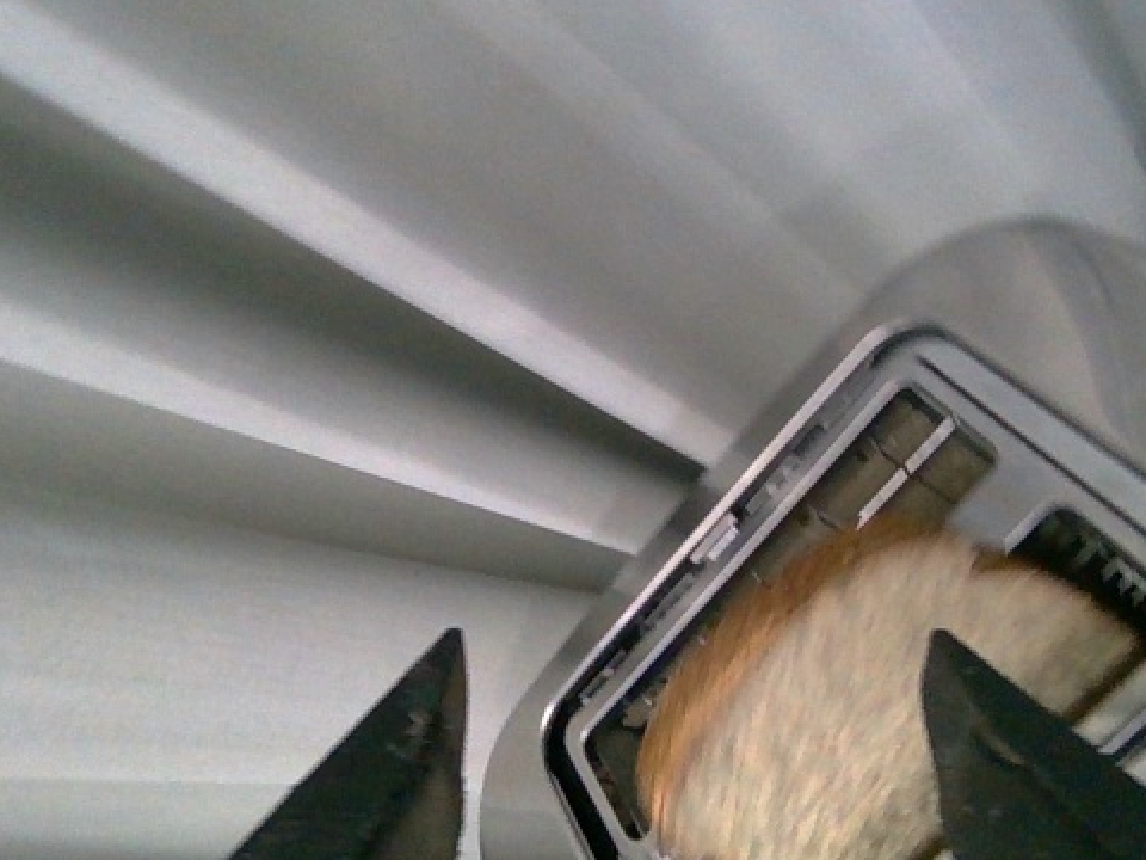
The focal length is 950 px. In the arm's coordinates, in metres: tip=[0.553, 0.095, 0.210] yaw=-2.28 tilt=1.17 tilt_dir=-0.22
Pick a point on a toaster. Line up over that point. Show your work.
Toaster: at (1044, 392)
Going straight down, the gripper lands at: (1131, 755)
Gap right in the picture ≈ -0.004 m
Gap up in the picture ≈ 0.080 m
Picture right, in the arm's axes = (cos(yaw), sin(yaw)) = (cos(-2.28), sin(-2.28)) = (-0.651, -0.759)
Picture up, in the arm's axes = (-sin(yaw), cos(yaw)) = (0.759, -0.651)
Move = gap right * picture right + gap up * picture up = -0.004 * (-0.651, -0.759) + 0.080 * (0.759, -0.651) = (0.063, -0.049) m
Goal = tip + move = (0.553, 0.095) + (0.063, -0.049) = (0.616, 0.046) m
Distance to move = sqrt(0.063^2 + (-0.049)^2) = 0.080 m
Lined up to begin with (within 0.02 m)? 0.080 >= 0.02, so no
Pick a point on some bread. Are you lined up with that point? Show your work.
Bread: at (784, 777)
Going straight down, the gripper lands at: (1131, 755)
Gap right in the picture ≈ -0.065 m
Gap up in the picture ≈ -0.002 m
Picture right, in the arm's axes = (cos(yaw), sin(yaw)) = (cos(-2.28), sin(-2.28)) = (-0.651, -0.759)
Picture up, in the arm's axes = (-sin(yaw), cos(yaw)) = (0.759, -0.651)
Move = gap right * picture right + gap up * picture up = -0.065 * (-0.651, -0.759) + (-0.002) * (0.759, -0.651) = (0.041, 0.051) m
Goal = tip + move = (0.553, 0.095) + (0.041, 0.051) = (0.594, 0.146) m
Distance to move = sqrt(0.041^2 + 0.051^2) = 0.065 m
Lined up (within 0.02 m)? 0.065 >= 0.02, so no
